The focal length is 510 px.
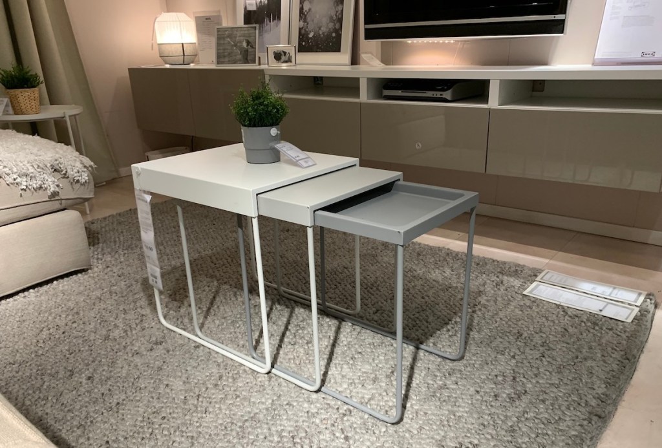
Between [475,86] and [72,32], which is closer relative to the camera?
[475,86]

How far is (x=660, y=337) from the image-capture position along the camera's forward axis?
1.62 m

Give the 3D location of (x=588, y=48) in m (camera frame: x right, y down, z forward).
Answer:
(1.13, -0.77, 2.23)

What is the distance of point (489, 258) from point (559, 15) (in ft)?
3.48

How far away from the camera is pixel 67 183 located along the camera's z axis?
6.79 feet

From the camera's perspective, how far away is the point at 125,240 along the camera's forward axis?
2.57 meters

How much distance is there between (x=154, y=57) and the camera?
3.94m

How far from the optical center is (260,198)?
1290 mm

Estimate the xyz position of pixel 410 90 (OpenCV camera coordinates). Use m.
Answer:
(0.38, -0.64, 2.43)

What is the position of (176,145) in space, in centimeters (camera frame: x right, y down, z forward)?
(-127, -65, 418)

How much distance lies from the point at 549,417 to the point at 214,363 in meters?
0.95

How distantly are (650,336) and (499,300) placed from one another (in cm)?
47

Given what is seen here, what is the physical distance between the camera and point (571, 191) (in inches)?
97.6

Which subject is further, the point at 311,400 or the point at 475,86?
the point at 475,86

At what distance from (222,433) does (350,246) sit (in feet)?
4.07

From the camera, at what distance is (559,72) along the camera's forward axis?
2021 mm

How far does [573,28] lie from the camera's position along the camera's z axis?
7.38 feet

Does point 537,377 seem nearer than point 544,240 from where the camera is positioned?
Yes

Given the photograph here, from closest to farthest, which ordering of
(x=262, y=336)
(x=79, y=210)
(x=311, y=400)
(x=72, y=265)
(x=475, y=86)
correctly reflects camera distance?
(x=311, y=400)
(x=262, y=336)
(x=72, y=265)
(x=475, y=86)
(x=79, y=210)

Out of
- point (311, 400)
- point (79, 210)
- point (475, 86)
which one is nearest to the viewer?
point (311, 400)

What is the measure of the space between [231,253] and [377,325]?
916 mm

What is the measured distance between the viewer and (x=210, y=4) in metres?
3.65

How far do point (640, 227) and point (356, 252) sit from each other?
1474 mm
